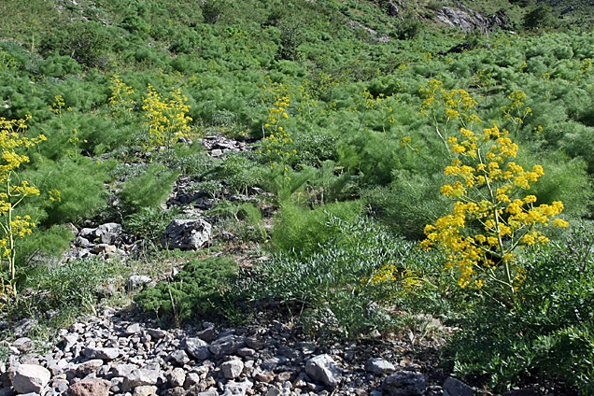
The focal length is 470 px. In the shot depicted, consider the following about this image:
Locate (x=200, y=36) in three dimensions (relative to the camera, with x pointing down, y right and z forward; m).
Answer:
(-8.30, -5.01, 24.03)

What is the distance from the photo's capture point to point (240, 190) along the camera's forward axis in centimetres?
757

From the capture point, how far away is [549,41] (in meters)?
22.5

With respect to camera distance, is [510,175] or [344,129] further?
[344,129]

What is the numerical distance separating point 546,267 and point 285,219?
2.55 m

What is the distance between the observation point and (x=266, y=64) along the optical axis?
73.5 feet

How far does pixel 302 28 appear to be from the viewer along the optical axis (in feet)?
102

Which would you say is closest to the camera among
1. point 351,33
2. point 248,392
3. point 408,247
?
point 248,392

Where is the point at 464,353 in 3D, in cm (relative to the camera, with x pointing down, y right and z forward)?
(91, 98, 281)

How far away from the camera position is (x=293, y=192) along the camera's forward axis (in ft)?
23.6

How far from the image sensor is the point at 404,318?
3533 mm

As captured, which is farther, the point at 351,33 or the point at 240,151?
the point at 351,33

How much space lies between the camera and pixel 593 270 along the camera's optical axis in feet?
9.24

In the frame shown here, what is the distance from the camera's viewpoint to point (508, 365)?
2543mm

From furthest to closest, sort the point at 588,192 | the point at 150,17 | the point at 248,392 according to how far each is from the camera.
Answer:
the point at 150,17
the point at 588,192
the point at 248,392

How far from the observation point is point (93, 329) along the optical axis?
4139mm

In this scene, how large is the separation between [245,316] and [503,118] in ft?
28.1

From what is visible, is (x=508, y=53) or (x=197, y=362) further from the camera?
(x=508, y=53)

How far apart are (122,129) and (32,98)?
122 inches

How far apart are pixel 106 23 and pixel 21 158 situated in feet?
66.3

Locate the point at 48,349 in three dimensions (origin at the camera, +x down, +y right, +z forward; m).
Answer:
(1.30, -2.13, 3.87)

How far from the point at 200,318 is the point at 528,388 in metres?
2.61

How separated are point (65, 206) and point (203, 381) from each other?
3.66 metres
